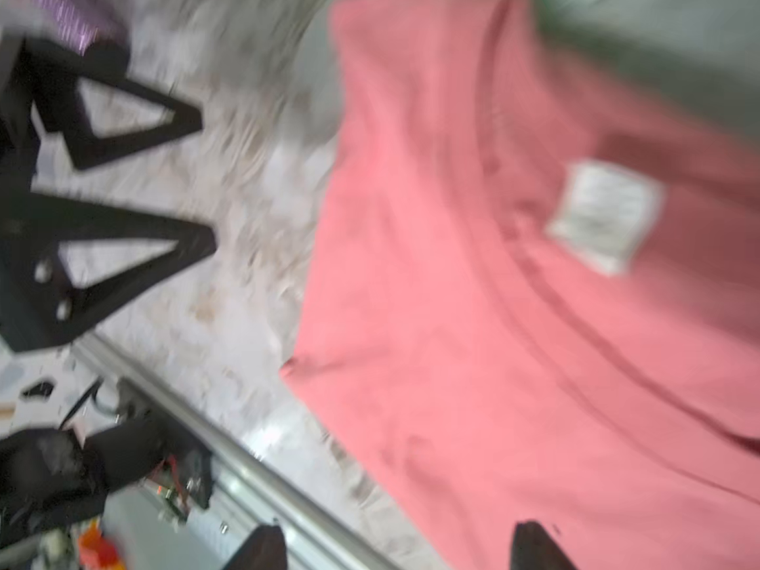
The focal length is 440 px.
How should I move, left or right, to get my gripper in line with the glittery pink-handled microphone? left
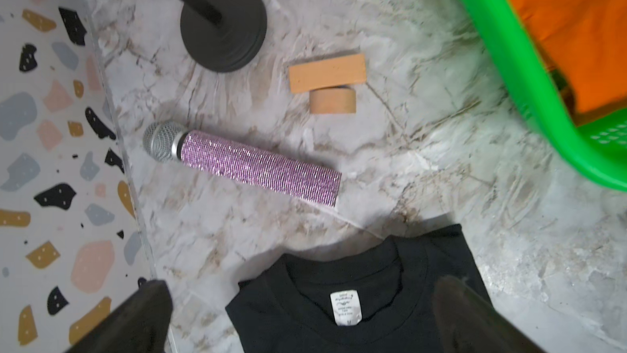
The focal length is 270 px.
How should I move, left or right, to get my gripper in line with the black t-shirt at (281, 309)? left
